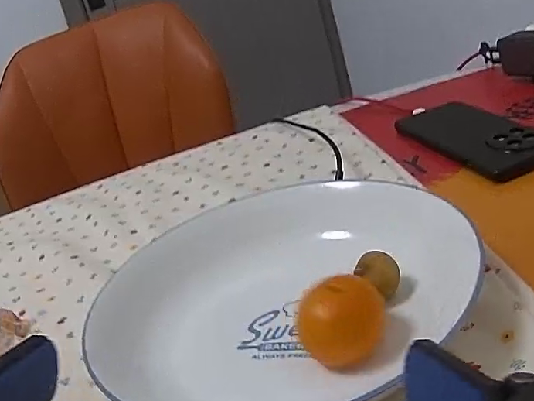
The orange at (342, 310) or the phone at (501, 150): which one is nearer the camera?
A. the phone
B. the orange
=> B
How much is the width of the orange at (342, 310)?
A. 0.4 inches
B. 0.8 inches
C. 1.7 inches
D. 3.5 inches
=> C
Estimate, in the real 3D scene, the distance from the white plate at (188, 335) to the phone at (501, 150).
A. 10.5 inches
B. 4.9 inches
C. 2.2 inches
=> A
